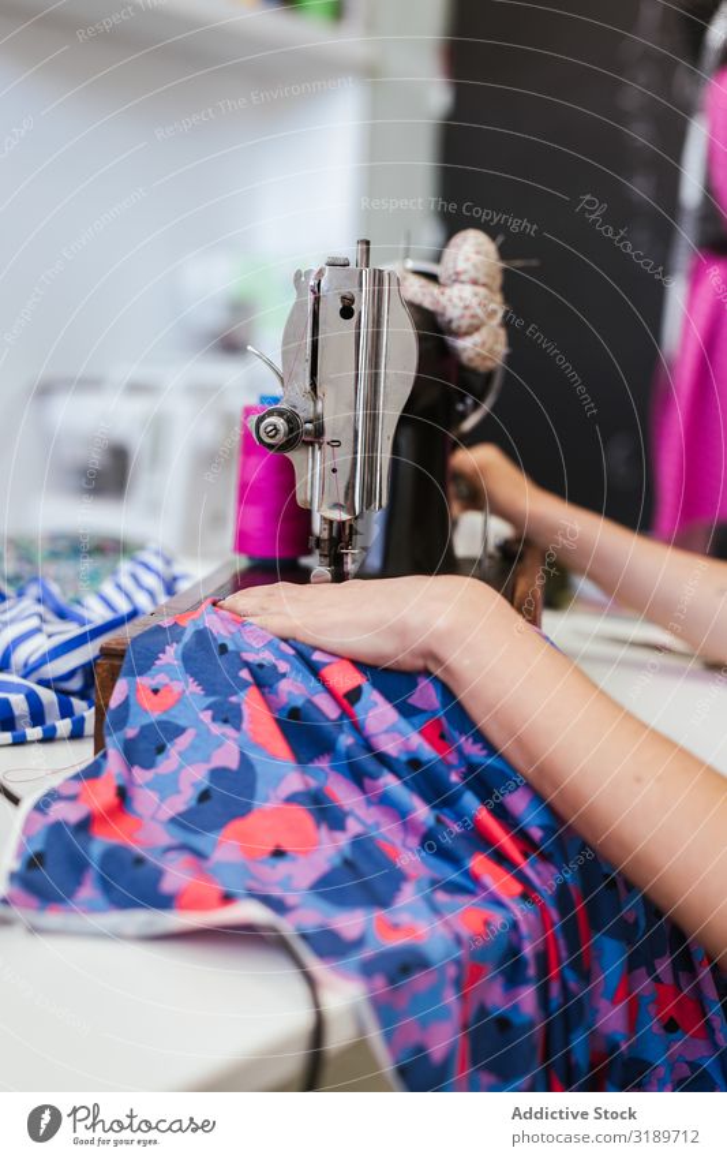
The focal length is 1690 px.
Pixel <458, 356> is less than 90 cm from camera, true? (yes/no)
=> No.
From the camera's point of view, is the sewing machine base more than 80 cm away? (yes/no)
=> Yes.
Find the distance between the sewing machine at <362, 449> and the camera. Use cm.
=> Approximately 93.8 cm.
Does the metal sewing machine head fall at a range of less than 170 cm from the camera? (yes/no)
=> Yes.
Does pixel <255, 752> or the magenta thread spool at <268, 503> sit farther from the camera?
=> The magenta thread spool at <268, 503>.
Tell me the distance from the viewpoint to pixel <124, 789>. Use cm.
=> Approximately 78.1 cm.
